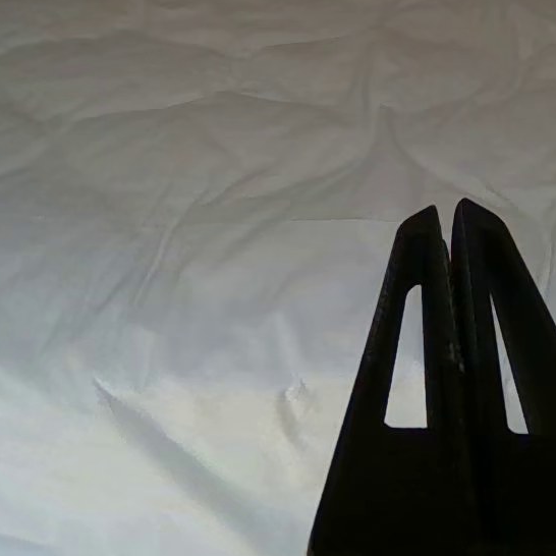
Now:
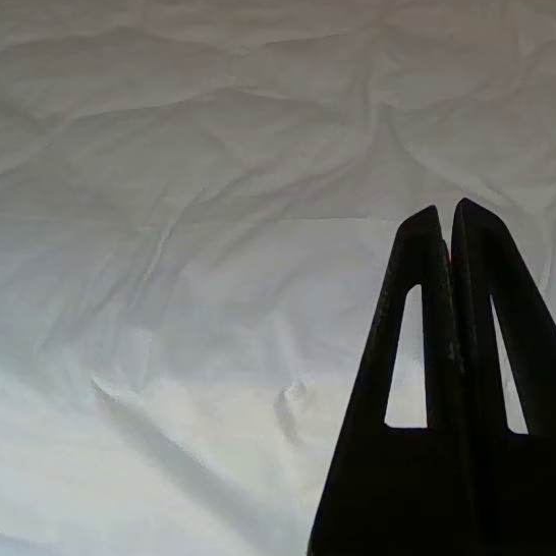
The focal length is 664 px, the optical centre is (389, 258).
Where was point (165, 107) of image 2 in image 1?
[167, 109]
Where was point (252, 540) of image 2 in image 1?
[251, 540]
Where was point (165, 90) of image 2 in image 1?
[167, 92]
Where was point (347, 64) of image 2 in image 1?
[348, 67]
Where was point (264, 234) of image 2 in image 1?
[265, 235]
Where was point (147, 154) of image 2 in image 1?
[149, 155]
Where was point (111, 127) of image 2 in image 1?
[113, 129]
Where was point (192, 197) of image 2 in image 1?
[194, 198]
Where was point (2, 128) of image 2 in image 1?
[5, 130]
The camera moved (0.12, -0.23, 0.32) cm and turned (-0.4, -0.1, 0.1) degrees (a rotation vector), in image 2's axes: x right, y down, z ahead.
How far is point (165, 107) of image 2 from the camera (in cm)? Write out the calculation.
Same point in image 1: (167, 109)
Lens distortion: small
Corrected for the turn = (167, 109) rotated by (0.4, 0.1, -0.1) degrees = (168, 105)
Parallax in x = 168 - 165 = 3 px, too small to triangulate
Estimated depth ≈ 63.0 cm
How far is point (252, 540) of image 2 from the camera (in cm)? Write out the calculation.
Same point in image 1: (251, 540)
Lens distortion: small
Corrected for the turn = (251, 540) rotated by (0.4, 0.1, -0.1) degrees = (253, 535)
Parallax in y = 535 - 540 = -5 px, too small to triangulate
Estimated depth ≈ 47.6 cm
